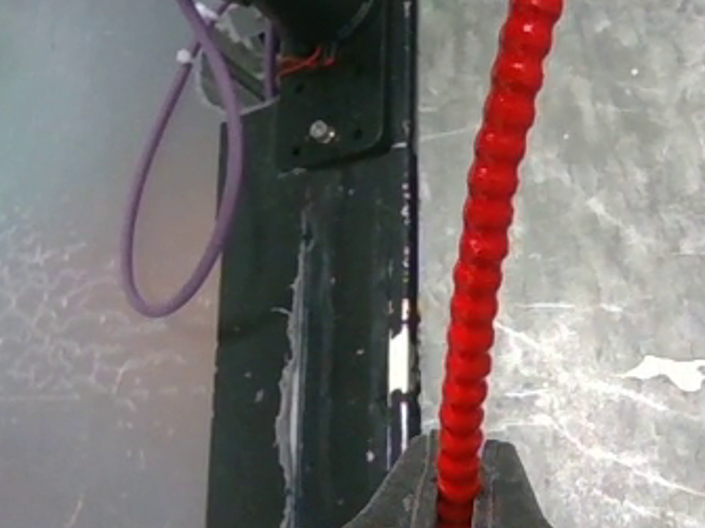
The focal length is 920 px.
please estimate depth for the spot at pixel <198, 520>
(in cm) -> Estimated at 48.2 centimetres.
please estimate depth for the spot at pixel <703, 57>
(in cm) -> Estimated at 41.6 centimetres.
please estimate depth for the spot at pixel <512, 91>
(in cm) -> Estimated at 9.7 centimetres.
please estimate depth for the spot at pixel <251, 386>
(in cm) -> Estimated at 49.2 centimetres.
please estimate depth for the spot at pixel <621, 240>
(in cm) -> Estimated at 40.7 centimetres.
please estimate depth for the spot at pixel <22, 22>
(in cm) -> Estimated at 73.3 centimetres.
